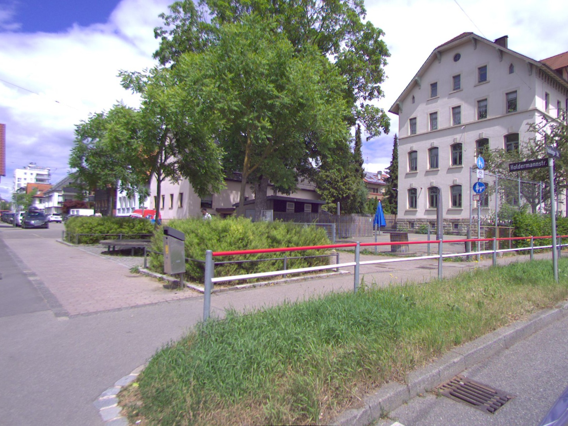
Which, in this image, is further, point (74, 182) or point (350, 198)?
point (350, 198)

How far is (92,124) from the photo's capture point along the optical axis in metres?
13.6

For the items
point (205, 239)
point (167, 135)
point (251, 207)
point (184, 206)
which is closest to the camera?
point (205, 239)

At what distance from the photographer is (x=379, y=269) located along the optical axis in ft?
31.9

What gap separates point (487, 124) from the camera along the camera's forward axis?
29.7 metres

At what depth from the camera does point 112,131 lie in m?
10.9

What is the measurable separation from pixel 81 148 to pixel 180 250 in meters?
12.0

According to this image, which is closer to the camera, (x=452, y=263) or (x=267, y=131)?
(x=267, y=131)

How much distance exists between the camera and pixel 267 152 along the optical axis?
899 cm

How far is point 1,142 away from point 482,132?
4407 centimetres

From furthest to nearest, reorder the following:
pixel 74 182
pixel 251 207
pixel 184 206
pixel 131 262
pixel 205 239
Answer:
pixel 184 206 → pixel 251 207 → pixel 74 182 → pixel 131 262 → pixel 205 239

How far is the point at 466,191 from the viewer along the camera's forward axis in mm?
30971

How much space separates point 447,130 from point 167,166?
2872 cm

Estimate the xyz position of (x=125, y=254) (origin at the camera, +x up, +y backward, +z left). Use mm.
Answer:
(-1394, -12625, 5556)

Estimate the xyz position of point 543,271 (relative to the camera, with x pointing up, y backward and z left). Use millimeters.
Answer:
(-1196, -7315, -5553)

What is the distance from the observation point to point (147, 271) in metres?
8.51

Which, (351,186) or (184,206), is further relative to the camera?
(351,186)

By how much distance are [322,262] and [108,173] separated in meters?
12.3

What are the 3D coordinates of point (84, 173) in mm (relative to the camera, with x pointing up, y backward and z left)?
(1757, -16745, 9214)

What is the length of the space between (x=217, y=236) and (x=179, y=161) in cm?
748

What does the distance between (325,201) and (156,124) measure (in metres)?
26.5

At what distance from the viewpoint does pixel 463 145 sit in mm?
31182

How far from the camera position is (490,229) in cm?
1540
